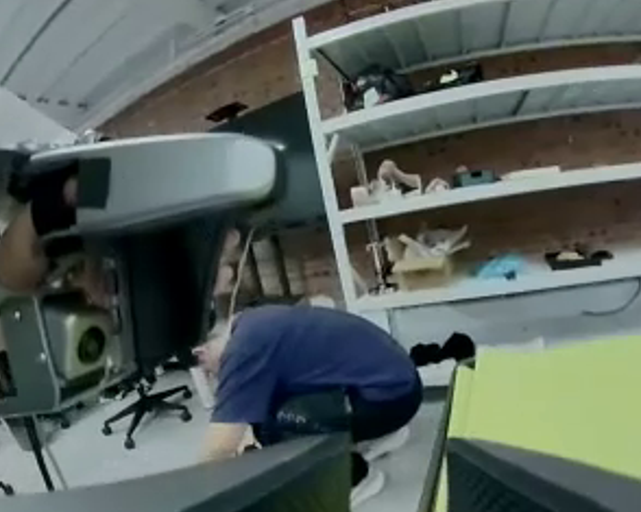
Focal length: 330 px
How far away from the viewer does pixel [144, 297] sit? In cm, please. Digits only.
16

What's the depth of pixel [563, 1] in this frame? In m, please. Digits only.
1.01

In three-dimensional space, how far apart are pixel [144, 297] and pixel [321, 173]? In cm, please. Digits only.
139

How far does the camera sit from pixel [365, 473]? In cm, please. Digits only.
106

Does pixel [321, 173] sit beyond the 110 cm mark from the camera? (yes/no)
Yes

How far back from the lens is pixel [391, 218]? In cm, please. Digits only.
201

